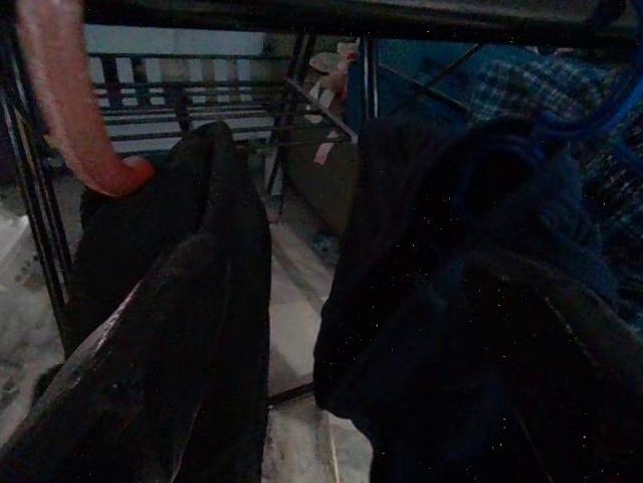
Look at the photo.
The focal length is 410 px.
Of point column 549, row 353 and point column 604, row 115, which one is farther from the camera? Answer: point column 604, row 115
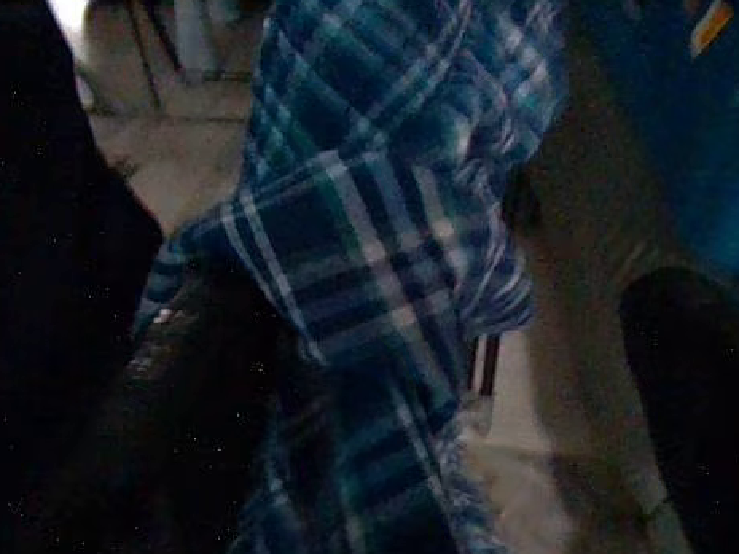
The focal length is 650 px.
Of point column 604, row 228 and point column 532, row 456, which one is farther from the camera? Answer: point column 532, row 456
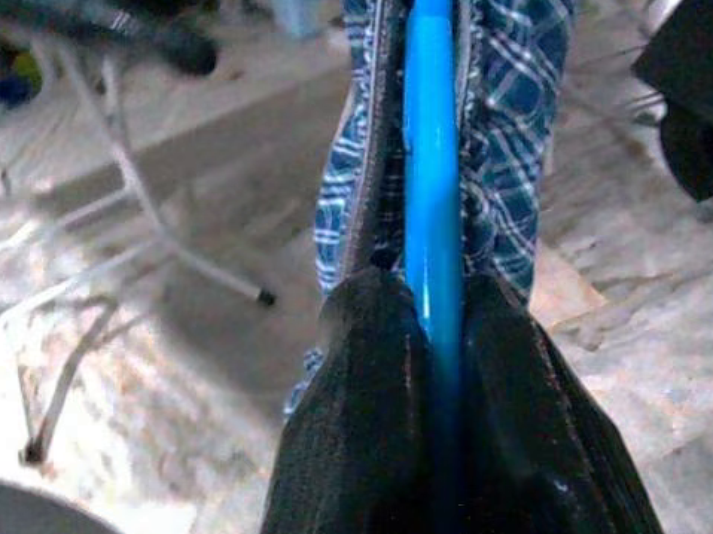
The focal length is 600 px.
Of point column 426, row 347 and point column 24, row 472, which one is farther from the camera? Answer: point column 24, row 472
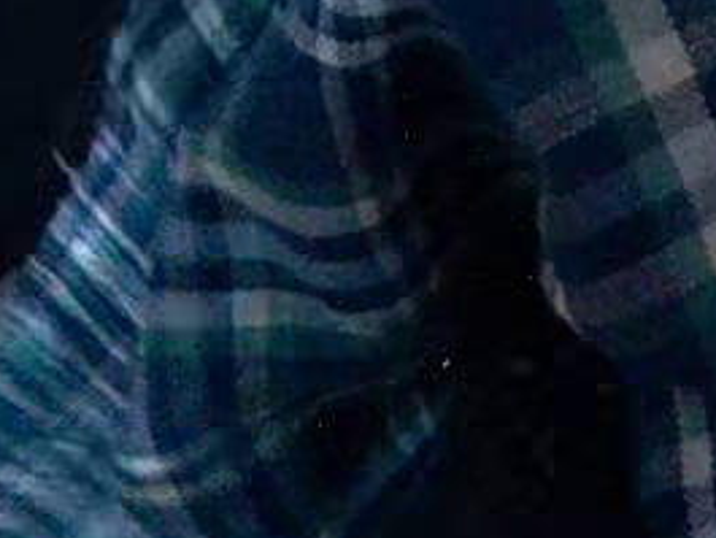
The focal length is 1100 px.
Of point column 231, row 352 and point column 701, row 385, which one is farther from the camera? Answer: point column 231, row 352
